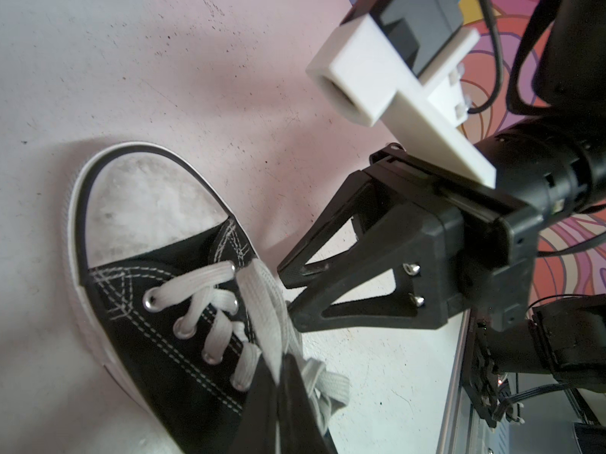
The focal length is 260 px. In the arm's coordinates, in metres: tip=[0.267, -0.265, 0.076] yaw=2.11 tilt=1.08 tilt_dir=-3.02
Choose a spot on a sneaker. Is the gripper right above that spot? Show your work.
Sneaker: pixel (170, 271)
Going straight down, the gripper lands at: (234, 368)
Error right in the image ≈ -0.037 m
Error up in the image ≈ 0.035 m
Image right, in the arm's axes = (cos(yaw), sin(yaw)) = (cos(2.11), sin(2.11)) = (-0.513, 0.858)
Image up, in the arm's axes = (-sin(yaw), cos(yaw)) = (-0.858, -0.513)
Move = error right × image right + error up × image up = -0.037 × (-0.513, 0.858) + 0.035 × (-0.858, -0.513) = (-0.011, -0.050) m
Target = tip + move = (0.267, -0.265) + (-0.011, -0.050) = (0.256, -0.315) m
Distance to move = √((-0.011)² + (-0.050)²) = 0.051 m
Lined up (within 0.02 m)? 0.051 ≥ 0.02, so no
